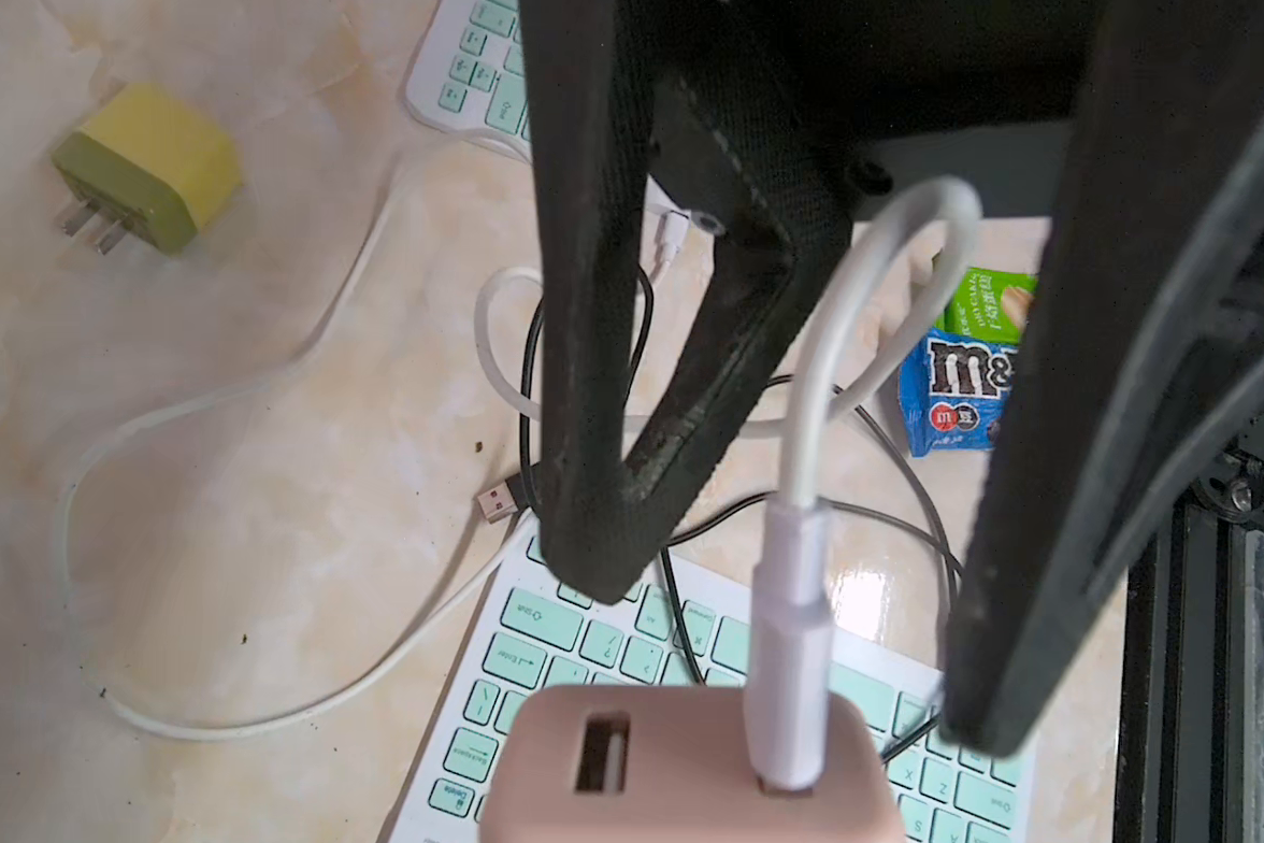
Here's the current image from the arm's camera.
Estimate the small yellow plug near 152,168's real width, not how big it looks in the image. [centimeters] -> 6.4 centimeters
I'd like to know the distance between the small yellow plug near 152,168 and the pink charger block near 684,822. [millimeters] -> 311 millimeters
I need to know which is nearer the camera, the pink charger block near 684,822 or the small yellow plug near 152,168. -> The pink charger block
